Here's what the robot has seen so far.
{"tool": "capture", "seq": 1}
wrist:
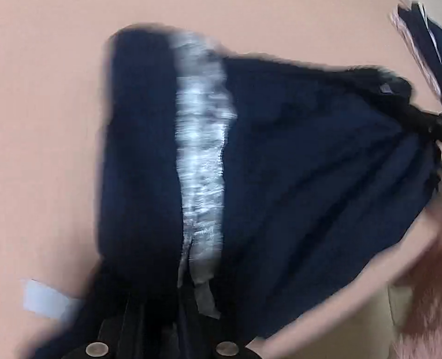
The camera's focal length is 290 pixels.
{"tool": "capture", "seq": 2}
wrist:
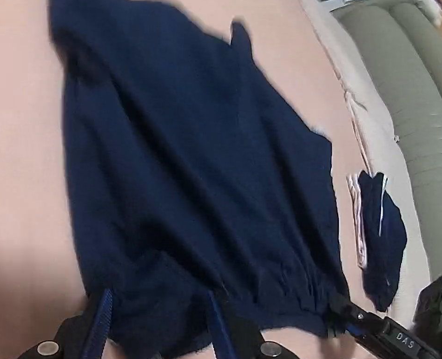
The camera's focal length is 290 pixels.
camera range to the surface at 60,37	12cm
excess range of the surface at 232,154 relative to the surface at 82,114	6cm
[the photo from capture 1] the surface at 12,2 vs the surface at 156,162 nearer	the surface at 156,162
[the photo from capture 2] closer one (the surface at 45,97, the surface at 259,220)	the surface at 45,97
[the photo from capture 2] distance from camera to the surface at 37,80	11cm
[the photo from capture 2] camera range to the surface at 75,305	9cm
